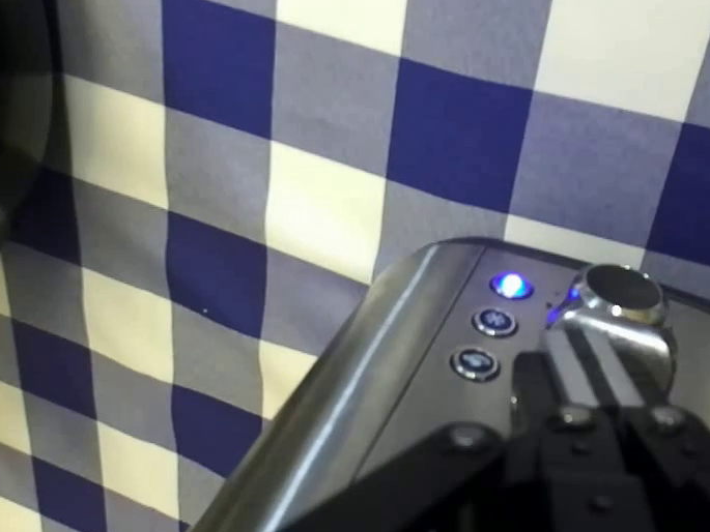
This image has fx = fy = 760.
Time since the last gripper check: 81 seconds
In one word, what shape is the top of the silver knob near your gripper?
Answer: Round
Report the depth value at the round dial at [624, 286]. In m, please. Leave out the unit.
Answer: 0.187
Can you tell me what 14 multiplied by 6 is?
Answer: 14 multiplied by 6 is 84.
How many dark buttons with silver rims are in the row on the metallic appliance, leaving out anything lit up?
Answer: There are two dark buttons with silver rims.
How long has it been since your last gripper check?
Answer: It has been 81 seconds since my last gripper check.
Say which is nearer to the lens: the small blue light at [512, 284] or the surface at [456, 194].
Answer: small blue light at [512, 284]
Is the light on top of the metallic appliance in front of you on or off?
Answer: It's on
